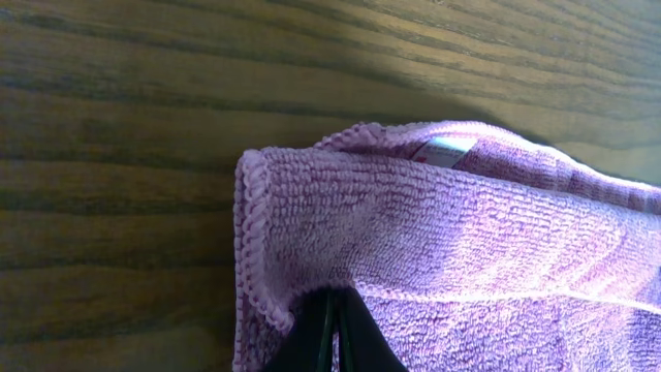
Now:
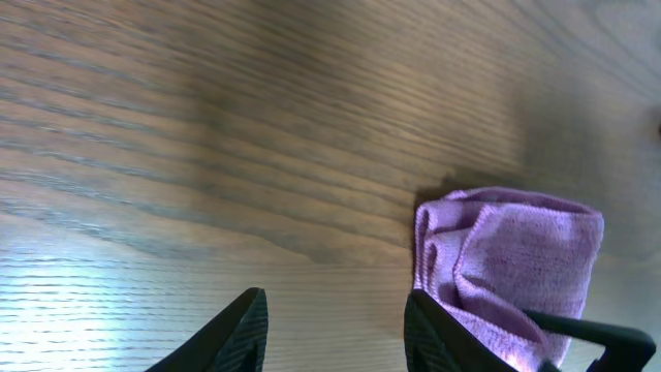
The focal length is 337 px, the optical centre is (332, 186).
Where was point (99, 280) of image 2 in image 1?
out of view
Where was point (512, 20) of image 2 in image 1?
out of view
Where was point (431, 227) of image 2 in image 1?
moved
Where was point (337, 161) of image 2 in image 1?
out of view
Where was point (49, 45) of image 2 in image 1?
out of view
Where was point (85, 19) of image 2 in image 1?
out of view
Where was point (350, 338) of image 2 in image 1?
out of view
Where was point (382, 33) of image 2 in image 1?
out of view
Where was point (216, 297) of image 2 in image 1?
out of view
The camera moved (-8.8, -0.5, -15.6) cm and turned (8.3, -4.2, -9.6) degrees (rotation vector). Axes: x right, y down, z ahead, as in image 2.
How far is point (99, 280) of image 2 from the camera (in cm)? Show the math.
In image 1: out of view, so can't triangulate
Estimated depth ≈ 15.6 cm
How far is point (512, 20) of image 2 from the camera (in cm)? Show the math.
In image 1: out of view, so can't triangulate
Estimated depth ≈ 26.1 cm
